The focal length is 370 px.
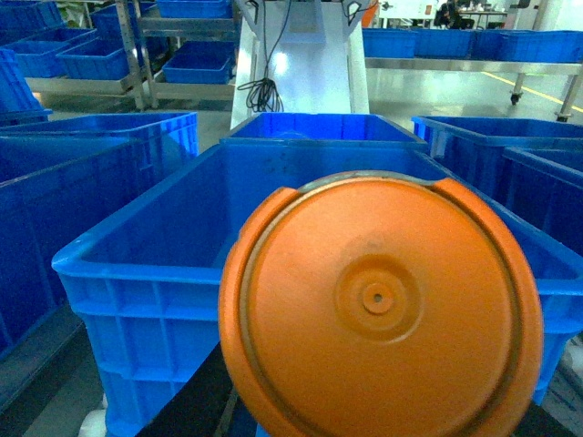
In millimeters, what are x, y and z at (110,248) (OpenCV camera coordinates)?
(-131, 15, 254)

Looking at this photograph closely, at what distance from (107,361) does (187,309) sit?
78 mm

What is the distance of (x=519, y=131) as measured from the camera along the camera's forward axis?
102.3 cm

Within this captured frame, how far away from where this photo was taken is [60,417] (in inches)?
12.44

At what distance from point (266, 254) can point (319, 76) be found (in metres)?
1.272

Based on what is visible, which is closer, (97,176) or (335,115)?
(97,176)

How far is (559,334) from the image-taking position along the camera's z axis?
0.218m

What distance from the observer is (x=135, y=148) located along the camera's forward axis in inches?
24.25

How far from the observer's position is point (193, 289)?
0.677 feet

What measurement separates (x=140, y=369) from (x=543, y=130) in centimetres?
110.1

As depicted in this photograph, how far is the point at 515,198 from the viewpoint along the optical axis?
0.579 meters

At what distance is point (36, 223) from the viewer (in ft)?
1.295

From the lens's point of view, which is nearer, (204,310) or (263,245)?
(263,245)

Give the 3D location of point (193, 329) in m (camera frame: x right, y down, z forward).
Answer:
(-0.063, 0.062, 0.220)

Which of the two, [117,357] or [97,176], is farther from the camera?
[97,176]

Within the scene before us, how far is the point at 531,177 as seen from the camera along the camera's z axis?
0.542 metres

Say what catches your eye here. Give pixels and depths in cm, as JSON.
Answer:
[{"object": "big round orange plastic cap", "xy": [378, 305], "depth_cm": 6.5}, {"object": "big deep blue plastic crate", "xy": [146, 282], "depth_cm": 20.7}]

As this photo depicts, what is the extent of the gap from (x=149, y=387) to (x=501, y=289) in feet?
0.795
